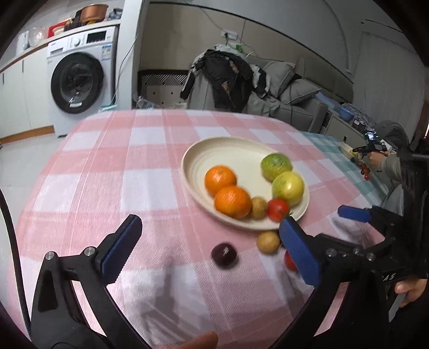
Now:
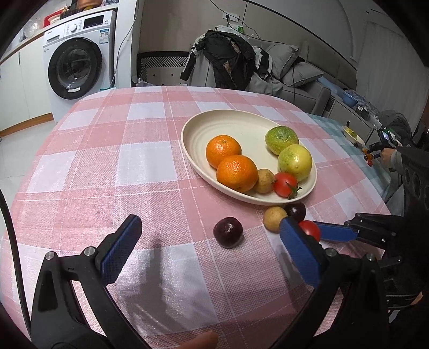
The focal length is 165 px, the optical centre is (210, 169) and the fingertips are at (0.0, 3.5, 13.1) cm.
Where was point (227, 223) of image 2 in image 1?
[223, 248]
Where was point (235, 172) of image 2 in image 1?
[230, 202]
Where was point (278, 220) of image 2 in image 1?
[270, 243]
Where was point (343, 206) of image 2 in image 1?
[335, 226]
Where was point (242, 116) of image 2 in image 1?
[239, 143]
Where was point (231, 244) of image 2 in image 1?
[227, 266]
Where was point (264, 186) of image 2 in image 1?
[257, 213]
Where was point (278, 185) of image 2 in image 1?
[271, 211]
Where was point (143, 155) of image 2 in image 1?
[146, 182]
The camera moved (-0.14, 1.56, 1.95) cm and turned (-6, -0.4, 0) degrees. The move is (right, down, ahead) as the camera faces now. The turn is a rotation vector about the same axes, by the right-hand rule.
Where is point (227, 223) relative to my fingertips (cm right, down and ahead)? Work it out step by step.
Match in image 1: (223, 248)
Lens distortion: small
Corrected for the turn = (223, 248) rotated by (6, 0.4, 0) degrees = (224, 228)
Shift in y = 228 − 223 = 5 px, too small to triangulate
Estimated depth ≈ 15.6 cm
Right of the camera ≈ 1.7 cm
Down from the camera ≈ 5.4 cm
Offset = (right, down, depth) − fingertips = (1.7, 5.4, 15.6) − (0.0, 3.5, 13.1) = (1.7, 1.9, 2.5) cm
Between the fingers? no
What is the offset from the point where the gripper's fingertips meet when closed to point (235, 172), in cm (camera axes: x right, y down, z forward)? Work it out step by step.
Match in image 1: (230, 202)
Lens distortion: small
Corrected for the turn = (230, 202) rotated by (6, 0.4, 0) degrees = (231, 184)
Shift in y = 184 − 172 = 12 px
Pixels from centre = 184 − 169 = 15 px
Depth = (focal length × move down − pixels from centre × move ahead) / shift = (165 × 1.56 − 15 × 1.95) / 12 = (257.4 − 29.25) / 12 = 228.15 / 12 = 19.0 cm
Right of the camera = (x − centre x) × depth / focal length = (235 − 210) × 19.0 / 165 = 2.9 cm
Down from the camera = (y − centre y) × depth / focal length = (172 − 169) × 19.0 / 165 = 0.3 cm
Offset = (right, down, depth) − fingertips = (2.9, 0.3, 19.0) − (0.0, 3.5, 13.1) = (2.9, -3.2, 5.9) cm
Between the fingers? no
